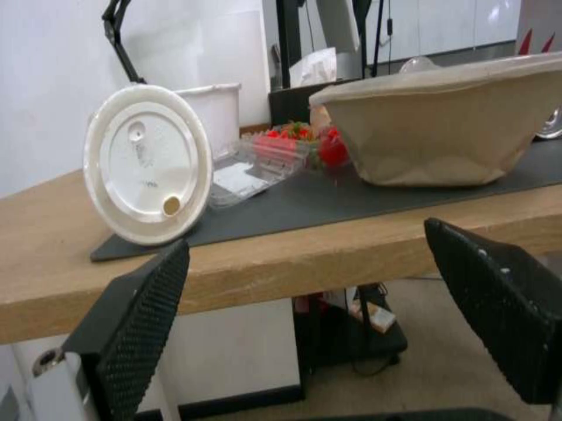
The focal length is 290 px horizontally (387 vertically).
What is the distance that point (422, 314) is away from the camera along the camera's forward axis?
4.143 feet

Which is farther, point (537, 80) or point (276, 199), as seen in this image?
point (276, 199)

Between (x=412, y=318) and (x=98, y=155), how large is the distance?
52.02 inches

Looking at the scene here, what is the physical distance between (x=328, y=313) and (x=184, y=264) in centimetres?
117.3

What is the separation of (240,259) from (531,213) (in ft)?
0.591

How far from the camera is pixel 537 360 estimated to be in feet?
0.231

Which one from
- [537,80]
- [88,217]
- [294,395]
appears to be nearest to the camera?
[537,80]

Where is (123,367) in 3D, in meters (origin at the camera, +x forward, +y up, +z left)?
(0.071, -0.028, 0.040)

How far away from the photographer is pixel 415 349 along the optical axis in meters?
1.109

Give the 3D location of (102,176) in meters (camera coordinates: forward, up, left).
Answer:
(0.185, 0.020, 0.118)

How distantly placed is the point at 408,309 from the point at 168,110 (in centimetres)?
133.7

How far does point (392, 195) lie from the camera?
231 millimetres

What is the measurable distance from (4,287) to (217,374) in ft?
2.773

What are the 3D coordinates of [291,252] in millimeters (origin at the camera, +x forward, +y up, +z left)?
(176, -17, -6)

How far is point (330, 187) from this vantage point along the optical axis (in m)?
0.266

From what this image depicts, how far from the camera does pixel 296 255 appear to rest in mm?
174

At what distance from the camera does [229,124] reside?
443 millimetres

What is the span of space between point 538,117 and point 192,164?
0.762ft

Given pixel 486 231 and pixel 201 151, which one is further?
pixel 201 151

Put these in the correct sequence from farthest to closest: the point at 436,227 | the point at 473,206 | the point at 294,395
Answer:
the point at 294,395, the point at 473,206, the point at 436,227

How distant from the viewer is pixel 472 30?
2.303 metres

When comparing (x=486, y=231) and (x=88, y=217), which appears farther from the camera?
(x=88, y=217)

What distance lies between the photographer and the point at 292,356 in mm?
959
